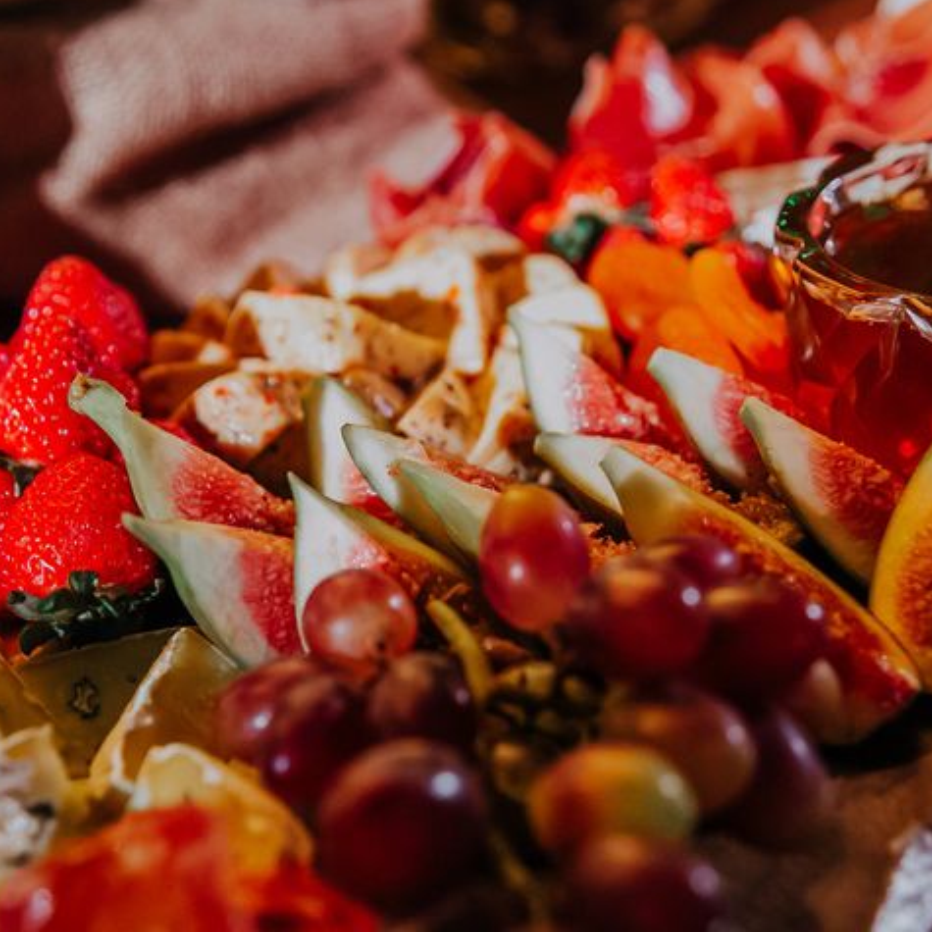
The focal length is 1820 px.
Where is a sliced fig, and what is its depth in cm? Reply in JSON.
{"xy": [844, 619], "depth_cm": 27.7}
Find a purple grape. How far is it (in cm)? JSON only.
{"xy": [403, 825], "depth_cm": 22.3}
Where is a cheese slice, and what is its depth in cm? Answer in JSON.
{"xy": [326, 336], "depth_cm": 35.2}
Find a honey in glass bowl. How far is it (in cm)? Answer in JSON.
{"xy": [921, 297], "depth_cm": 30.1}
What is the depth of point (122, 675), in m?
0.290
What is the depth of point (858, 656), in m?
0.269
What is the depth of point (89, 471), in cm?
30.4
